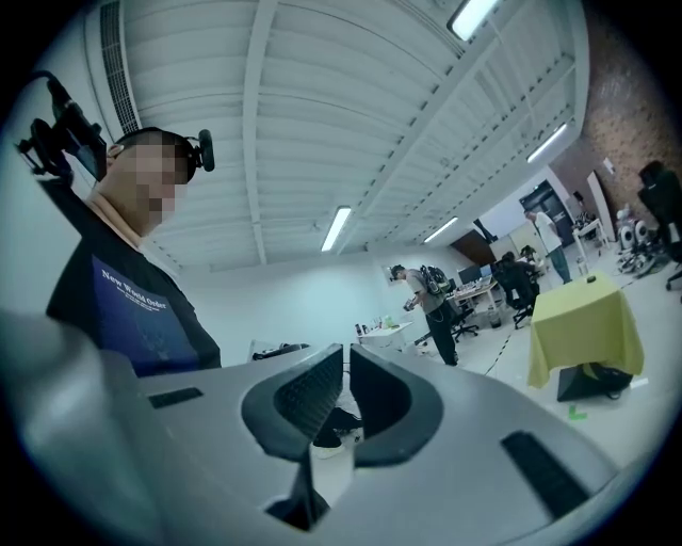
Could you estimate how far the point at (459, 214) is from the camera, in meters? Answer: 4.120 m.
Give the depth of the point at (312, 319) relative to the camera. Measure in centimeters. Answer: 326.3 cm.
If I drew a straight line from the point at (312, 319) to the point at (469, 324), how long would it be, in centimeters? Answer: 372.0 cm.
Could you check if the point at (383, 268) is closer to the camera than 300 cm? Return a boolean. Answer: False
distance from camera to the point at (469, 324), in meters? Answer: 3.208 m.
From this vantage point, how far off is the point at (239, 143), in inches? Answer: 46.4 in.
